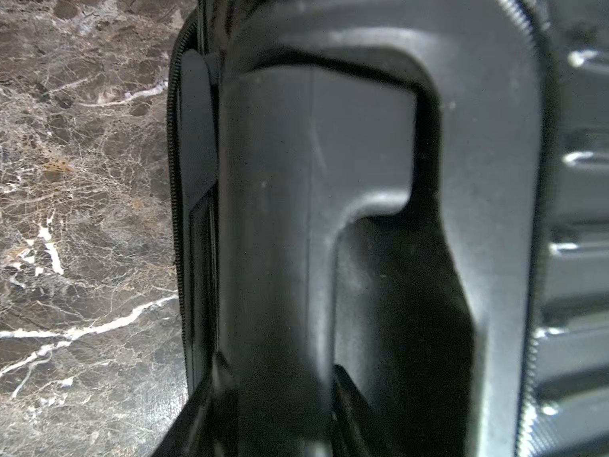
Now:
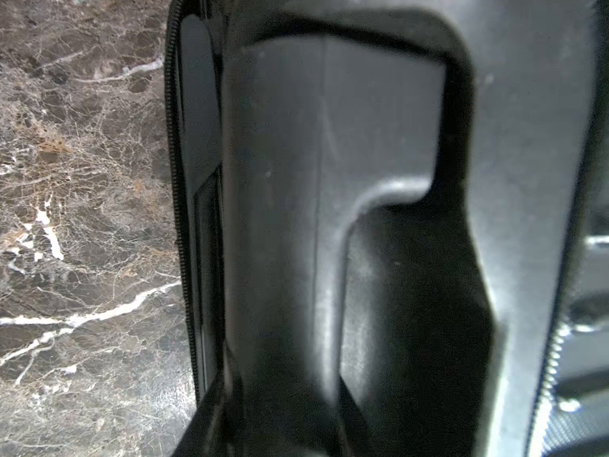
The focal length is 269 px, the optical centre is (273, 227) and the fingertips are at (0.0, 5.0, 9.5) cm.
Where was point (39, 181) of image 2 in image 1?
[42, 198]
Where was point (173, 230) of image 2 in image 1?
[169, 245]
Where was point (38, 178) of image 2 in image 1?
[42, 196]
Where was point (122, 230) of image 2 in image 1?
[121, 246]
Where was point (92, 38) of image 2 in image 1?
[96, 66]
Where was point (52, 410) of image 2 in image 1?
[48, 423]
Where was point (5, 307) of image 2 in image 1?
[5, 320]
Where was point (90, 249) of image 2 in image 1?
[89, 264]
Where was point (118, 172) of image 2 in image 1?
[118, 190]
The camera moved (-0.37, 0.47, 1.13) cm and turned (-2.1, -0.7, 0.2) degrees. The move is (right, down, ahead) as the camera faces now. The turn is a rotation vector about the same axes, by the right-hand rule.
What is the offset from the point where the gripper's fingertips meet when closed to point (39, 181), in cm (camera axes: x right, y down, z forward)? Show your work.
In image 1: (42, 198)
Lens distortion: small
Without the rotation = (42, 198) rotated by (2.1, 0.7, -0.2) degrees = (47, 189)
Disparity in x = 47 - 39 = 8 px, too small to triangulate
Estimated depth ≈ 20.9 cm
Right of the camera ≈ -18.2 cm
Down from the camera ≈ -3.3 cm
From the fingertips = (right, down, depth) - fingertips = (-18.2, -3.3, 20.9) - (0.0, 5.0, 9.5) = (-18.2, -8.3, 11.4) cm
Between the fingers? no
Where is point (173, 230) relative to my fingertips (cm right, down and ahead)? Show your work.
In image 1: (169, 245)
Lens distortion: small
Without the rotation = (169, 245) rotated by (2.1, 0.7, -0.2) degrees = (173, 235)
Disparity in y = 235 - 230 = 5 px, too small to triangulate
Estimated depth ≈ 23.6 cm
Right of the camera = (x - centre x) × depth / focal length = (173 - 273) × 23.6 / 269 = -8.8 cm
Down from the camera = (y - centre y) × depth / focal length = (230 - 227) × 23.6 / 269 = 0.3 cm
From the fingertips = (right, down, depth) - fingertips = (-8.8, 0.3, 23.6) - (0.0, 5.0, 9.5) = (-8.8, -4.7, 14.1) cm
Between the fingers? no
